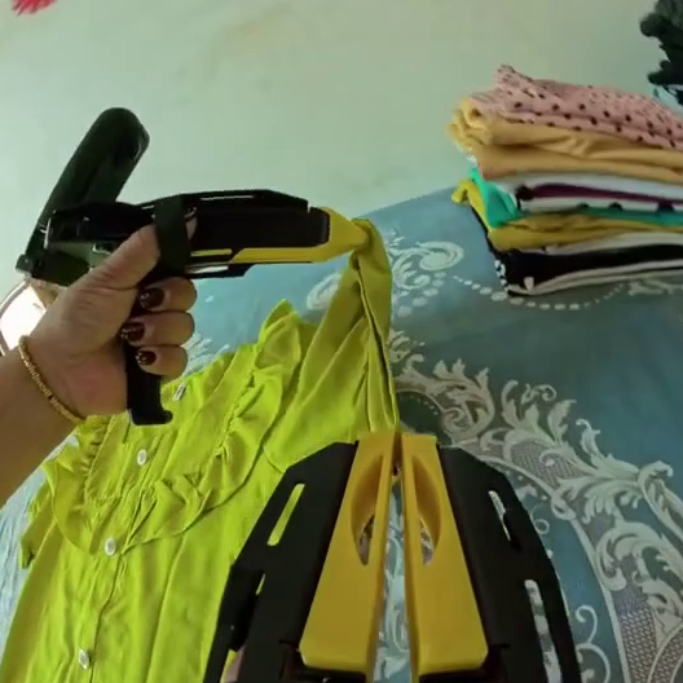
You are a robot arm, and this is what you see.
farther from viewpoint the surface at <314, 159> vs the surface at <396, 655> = The surface at <314, 159>.
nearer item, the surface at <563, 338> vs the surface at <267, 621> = The surface at <267, 621>.
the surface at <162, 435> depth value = 20.8 inches.
